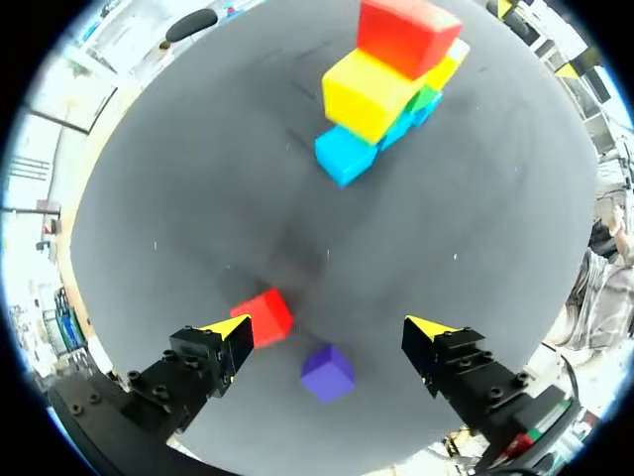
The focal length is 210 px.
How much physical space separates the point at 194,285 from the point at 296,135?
15.8cm

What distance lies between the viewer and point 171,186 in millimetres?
160

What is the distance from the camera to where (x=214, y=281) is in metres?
0.16

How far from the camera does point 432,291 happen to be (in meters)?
0.15

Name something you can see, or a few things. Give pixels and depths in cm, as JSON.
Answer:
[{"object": "purple cube", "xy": [329, 373], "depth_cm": 12.5}, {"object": "loose red cube", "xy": [266, 314], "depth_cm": 12.6}]

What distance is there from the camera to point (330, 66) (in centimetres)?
15.1

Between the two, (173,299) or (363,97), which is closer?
(363,97)

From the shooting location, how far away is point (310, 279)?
15.4cm

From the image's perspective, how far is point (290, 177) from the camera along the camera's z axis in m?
0.15

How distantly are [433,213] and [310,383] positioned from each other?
15.8 cm

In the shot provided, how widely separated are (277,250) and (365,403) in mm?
163

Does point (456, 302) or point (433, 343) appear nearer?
point (433, 343)

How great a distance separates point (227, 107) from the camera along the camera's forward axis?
0.512ft

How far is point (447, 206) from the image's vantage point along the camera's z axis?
0.15m

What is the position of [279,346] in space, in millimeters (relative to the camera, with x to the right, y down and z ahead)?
(-39, 87, 156)

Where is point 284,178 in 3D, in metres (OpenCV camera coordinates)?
(-0.033, -0.049, 0.155)

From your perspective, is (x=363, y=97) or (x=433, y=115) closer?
(x=363, y=97)

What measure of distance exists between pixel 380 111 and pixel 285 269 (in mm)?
124
